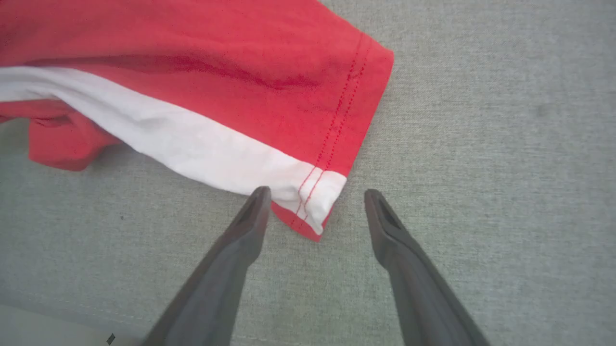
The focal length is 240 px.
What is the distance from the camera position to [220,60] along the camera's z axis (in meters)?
0.123

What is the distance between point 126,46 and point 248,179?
0.095m

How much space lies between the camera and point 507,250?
0.365 ft

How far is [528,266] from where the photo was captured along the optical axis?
4.26 inches

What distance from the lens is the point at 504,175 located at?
0.387ft

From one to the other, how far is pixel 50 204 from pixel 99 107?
0.093 m

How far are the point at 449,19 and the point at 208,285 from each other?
19.0 centimetres

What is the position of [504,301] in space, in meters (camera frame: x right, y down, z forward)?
(0.091, 0.060, 0.107)

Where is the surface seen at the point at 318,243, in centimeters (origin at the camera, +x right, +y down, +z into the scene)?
(0.5, 3.8, 12.7)

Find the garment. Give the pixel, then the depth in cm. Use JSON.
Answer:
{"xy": [216, 57], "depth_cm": 12.2}

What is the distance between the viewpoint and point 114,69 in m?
0.132

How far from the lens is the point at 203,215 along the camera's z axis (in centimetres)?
14.1

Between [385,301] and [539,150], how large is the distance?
10.9 cm

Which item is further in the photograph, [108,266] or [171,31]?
[108,266]

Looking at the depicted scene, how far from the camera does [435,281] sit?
0.064m

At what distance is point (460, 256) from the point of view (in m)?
0.114

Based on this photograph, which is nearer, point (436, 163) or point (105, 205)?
point (436, 163)
